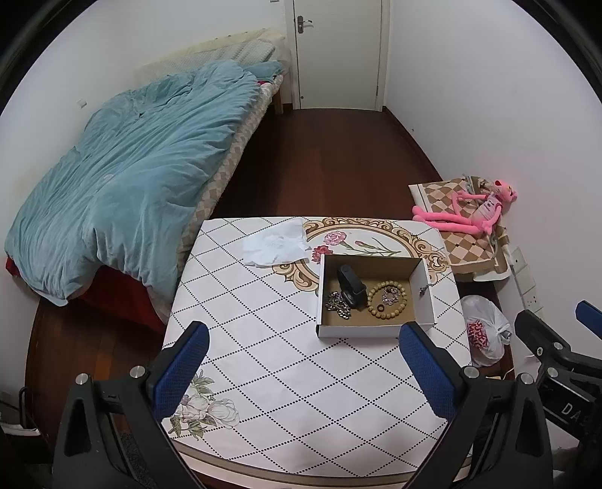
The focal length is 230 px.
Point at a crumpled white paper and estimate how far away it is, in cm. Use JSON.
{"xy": [276, 245], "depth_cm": 45.9}
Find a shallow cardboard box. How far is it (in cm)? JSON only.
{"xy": [423, 296], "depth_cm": 34.0}
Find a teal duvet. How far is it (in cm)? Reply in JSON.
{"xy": [131, 176], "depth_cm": 39.2}
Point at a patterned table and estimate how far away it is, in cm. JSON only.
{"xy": [263, 357], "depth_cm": 34.2}
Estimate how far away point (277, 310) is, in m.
0.39
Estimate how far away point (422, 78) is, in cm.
108.0
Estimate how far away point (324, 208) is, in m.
1.16
